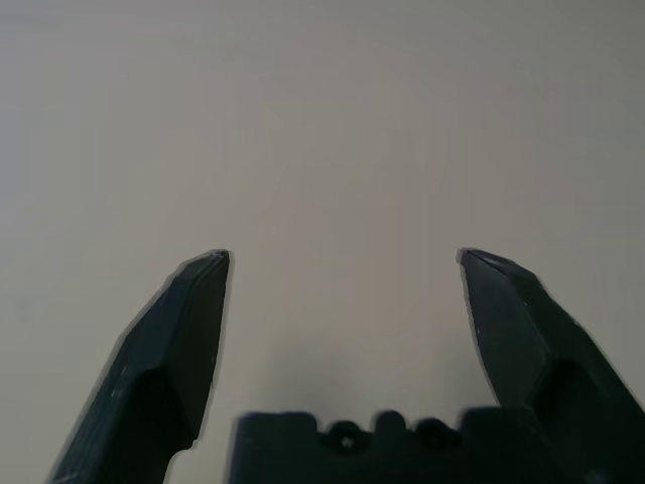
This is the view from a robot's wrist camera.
Along the camera's viewing axis, the point at column 146, row 75 is 38.9 centimetres out.
From where the picture was taken, the point at column 320, row 357 is about 18.1 centimetres away.
Comparing how far the point at column 351, row 226 and the point at column 337, row 306 are from the camera, the nearer is the point at column 337, row 306.
From the lens, the point at column 137, row 162 is about 28.4 centimetres away.
The point at column 411, row 351 lies at roughly 18.5 centimetres from the camera.
The point at column 62, row 259 is at a depth of 21.8 centimetres.
